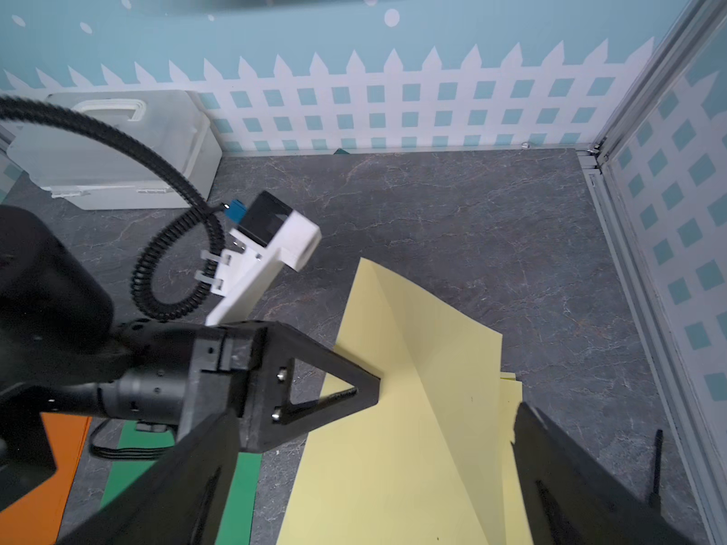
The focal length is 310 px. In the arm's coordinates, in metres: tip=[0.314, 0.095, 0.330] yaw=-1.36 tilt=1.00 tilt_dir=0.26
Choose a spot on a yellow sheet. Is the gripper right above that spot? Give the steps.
Yellow sheet: pixel (402, 478)
Spot straight below the gripper: (384, 448)
Offset right in the image ~ 0.011 m
Offset up in the image ~ -0.015 m
Image right, in the arm's axes = (cos(yaw), sin(yaw)) = (cos(-1.36), sin(-1.36)) = (0.209, -0.978)
Image up, in the arm's axes = (-sin(yaw), cos(yaw)) = (0.978, 0.209)
Move = offset right * image right + offset up * image up = 0.011 * (0.209, -0.978) + (-0.015) * (0.978, 0.209) = (-0.012, -0.014) m
Goal = tip + move = (0.314, 0.095) + (-0.012, -0.014) = (0.302, 0.081) m
Length of the move = sqrt((-0.012)**2 + (-0.014)**2) = 0.018 m
Lined up (within 0.02 m)? 0.018 < 0.02, so yes
